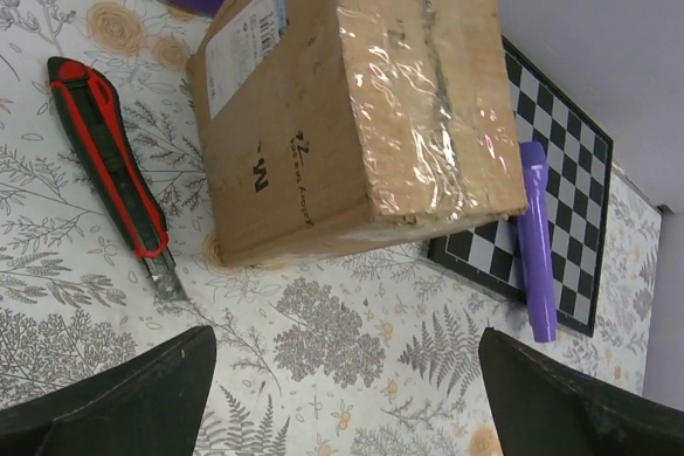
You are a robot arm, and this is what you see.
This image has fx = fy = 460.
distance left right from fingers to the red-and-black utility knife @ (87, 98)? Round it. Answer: left: 0.18 m
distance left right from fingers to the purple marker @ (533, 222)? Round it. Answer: right: 0.21 m
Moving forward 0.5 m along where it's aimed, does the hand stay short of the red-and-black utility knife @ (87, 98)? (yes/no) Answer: no
